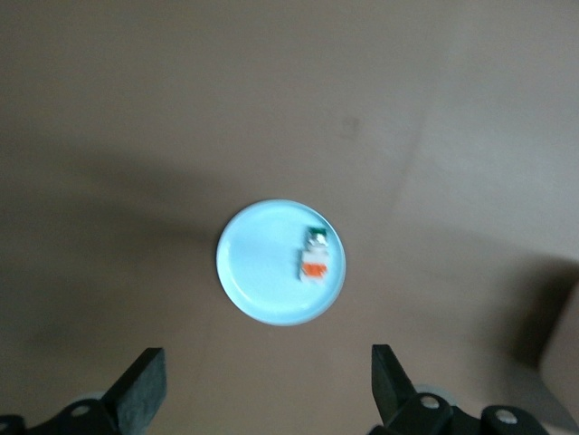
- I'm about to grab the light blue plate. How wide is it?
A. 12.7 centimetres
B. 18.8 centimetres
- B.
